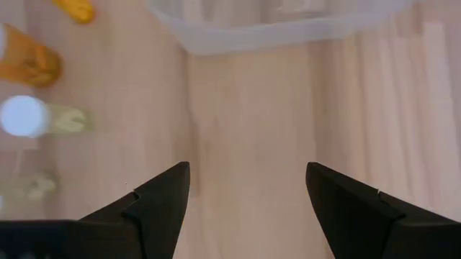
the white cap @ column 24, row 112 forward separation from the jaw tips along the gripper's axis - 4.4 cm.
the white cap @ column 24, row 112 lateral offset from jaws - Left by 13.9 cm.
